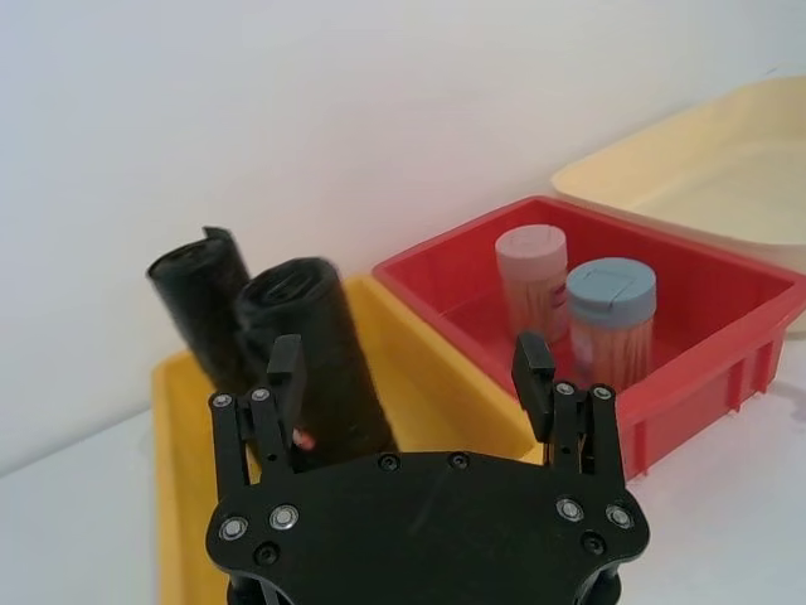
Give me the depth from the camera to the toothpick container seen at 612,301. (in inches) 10.9
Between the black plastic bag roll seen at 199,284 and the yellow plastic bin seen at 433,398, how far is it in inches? 6.9
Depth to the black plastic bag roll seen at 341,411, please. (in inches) 8.7
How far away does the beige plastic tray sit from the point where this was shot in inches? 21.9
